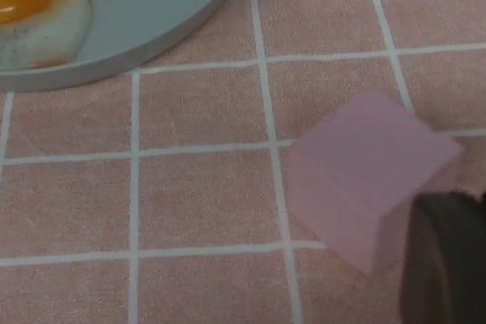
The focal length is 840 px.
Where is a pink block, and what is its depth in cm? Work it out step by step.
Pixel: (365, 166)
Edges: (318, 236), (412, 114)
Apparent size = sqrt((412 - 318)**2 + (236 - 114)**2) = 154 px
Physical size ~ 4.6 cm
Distance = focal length * physical size / apparent size = 840 * 4.6 / 154 = 25.1 cm
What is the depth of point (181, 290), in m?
0.254
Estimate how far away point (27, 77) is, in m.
0.305
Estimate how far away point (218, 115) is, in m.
0.301
